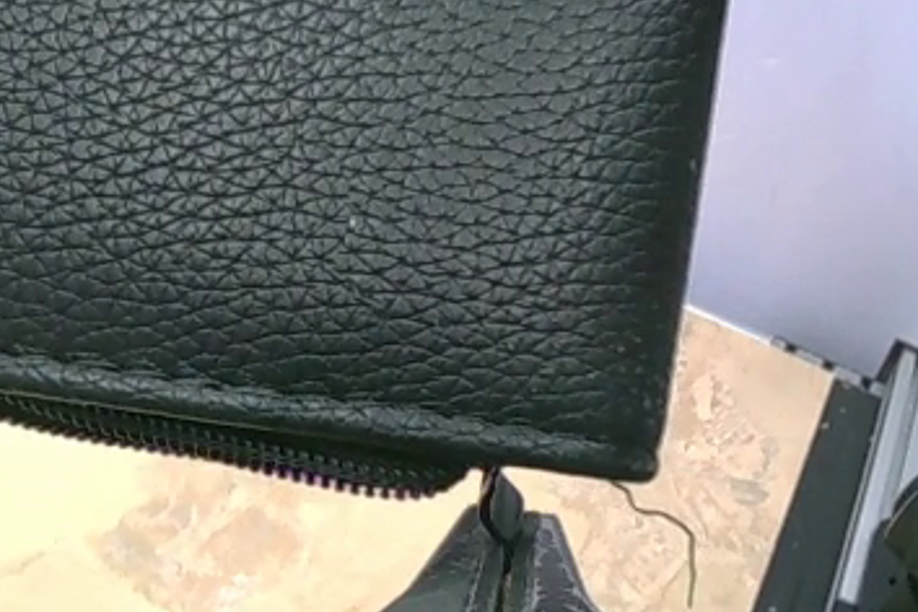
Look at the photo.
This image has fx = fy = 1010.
Question for the scene: gripper goes 0.02 m ahead in its facing direction — is the black zippered fabric case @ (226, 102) still beyond it? Yes or no?
No

Does the black zippered fabric case lie left or right of the jaws? Answer in a sentence.
Measured against the claw, the black zippered fabric case lies left.

Does the zip appear on the left or right relative to the tool tip? Answer in a sentence.
To line up with the zip, the gripper must shift left.

